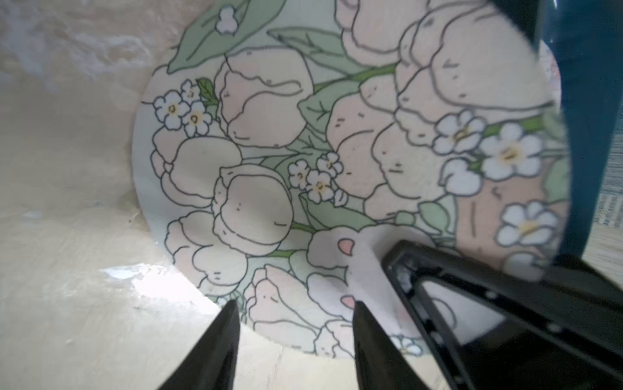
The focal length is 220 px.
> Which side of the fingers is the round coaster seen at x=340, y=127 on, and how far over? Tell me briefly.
Roughly 1.8 cm to the right.
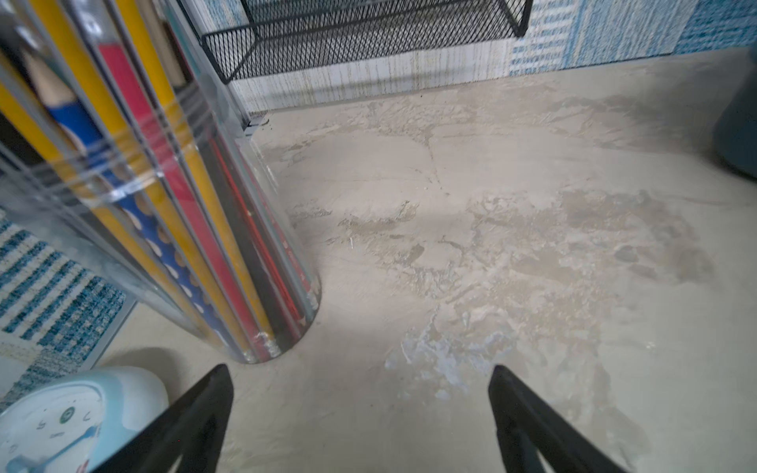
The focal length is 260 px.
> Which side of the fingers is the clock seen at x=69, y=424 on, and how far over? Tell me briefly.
Roughly 14.7 cm to the left.
